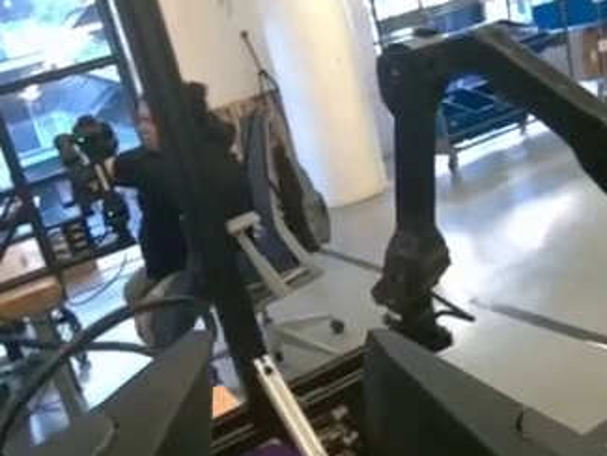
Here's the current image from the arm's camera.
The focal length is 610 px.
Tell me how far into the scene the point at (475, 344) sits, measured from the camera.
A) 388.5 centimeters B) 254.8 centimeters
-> B
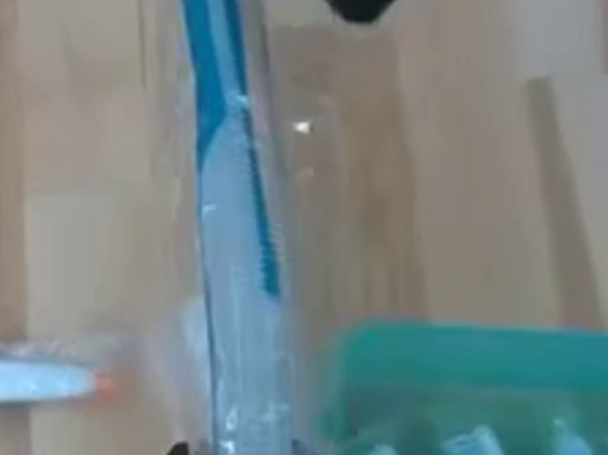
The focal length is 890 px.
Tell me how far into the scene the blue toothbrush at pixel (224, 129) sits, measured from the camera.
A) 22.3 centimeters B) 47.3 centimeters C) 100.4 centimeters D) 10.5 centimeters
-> D
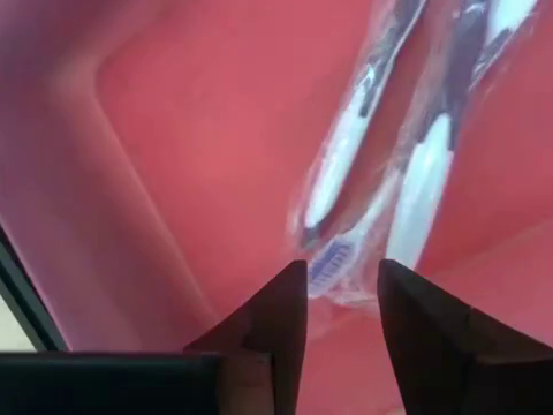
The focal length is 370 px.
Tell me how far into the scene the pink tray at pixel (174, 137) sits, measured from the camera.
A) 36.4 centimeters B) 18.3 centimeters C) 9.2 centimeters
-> B
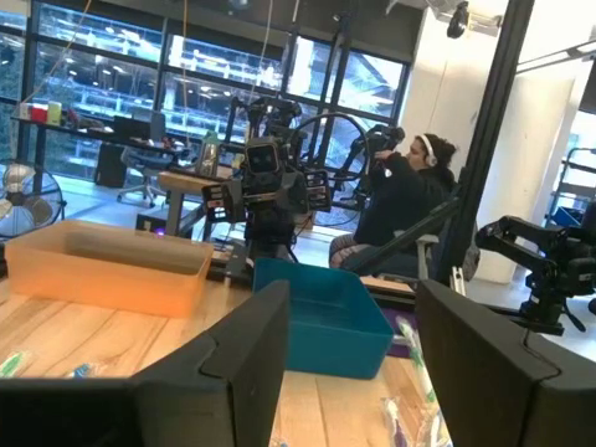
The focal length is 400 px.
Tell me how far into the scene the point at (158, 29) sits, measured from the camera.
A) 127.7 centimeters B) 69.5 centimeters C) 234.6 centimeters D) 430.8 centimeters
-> D
